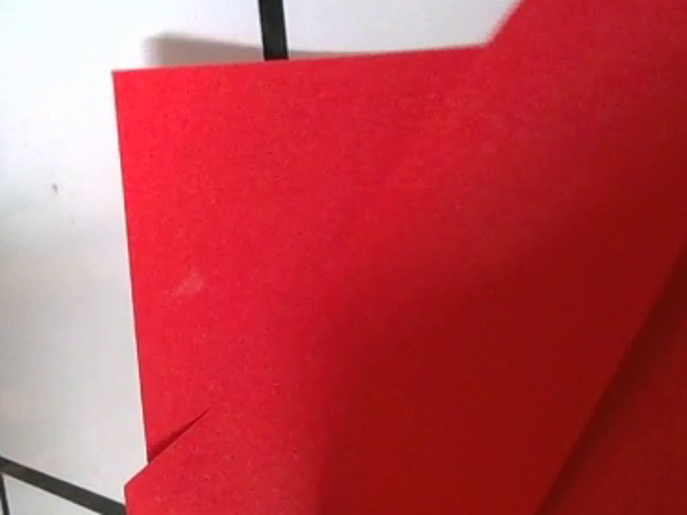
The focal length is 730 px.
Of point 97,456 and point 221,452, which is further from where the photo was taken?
point 97,456

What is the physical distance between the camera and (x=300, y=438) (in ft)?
0.291

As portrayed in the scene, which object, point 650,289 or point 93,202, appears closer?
point 650,289

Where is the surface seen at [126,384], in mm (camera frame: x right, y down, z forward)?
(-36, 21, 117)

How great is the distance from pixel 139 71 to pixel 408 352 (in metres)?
0.054

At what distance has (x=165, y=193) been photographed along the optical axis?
9.9 centimetres

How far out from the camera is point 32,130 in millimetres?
125

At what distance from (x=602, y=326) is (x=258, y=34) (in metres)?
0.051

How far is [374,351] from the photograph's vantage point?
0.262 ft

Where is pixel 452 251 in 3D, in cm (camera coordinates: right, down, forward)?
(1.1, -0.1, 7.2)

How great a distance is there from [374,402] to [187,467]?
0.125 ft

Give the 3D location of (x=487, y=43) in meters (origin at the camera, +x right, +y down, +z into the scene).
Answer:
(0.013, -0.019, 0.069)

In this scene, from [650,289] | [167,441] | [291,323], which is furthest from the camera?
[167,441]

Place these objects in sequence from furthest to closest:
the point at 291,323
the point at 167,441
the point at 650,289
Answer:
the point at 167,441, the point at 291,323, the point at 650,289

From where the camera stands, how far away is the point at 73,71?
0.114 meters

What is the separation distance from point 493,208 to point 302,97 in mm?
26

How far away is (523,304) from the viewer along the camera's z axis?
0.225ft

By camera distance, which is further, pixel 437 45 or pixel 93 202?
pixel 93 202

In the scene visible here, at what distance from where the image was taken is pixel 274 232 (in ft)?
0.285

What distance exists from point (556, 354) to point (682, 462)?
0.014 metres

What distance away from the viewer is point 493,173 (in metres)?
0.069

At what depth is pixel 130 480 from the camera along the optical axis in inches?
4.53
